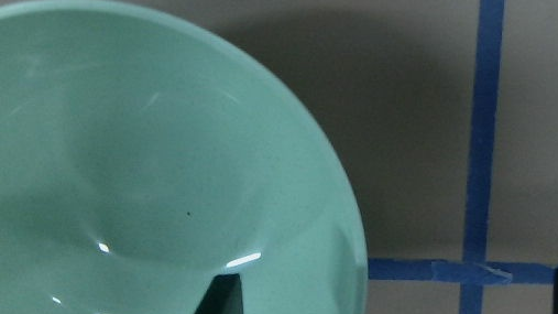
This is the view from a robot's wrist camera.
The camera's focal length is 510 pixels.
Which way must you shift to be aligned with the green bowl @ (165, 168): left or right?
For the green bowl @ (165, 168), it's left.
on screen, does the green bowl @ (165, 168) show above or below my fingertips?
In the picture, the green bowl @ (165, 168) is above the fingertips.
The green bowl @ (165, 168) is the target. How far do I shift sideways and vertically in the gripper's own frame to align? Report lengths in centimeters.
Move 8.6 cm left and 2.6 cm up.
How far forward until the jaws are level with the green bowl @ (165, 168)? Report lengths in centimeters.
I'd say 4.1 cm.
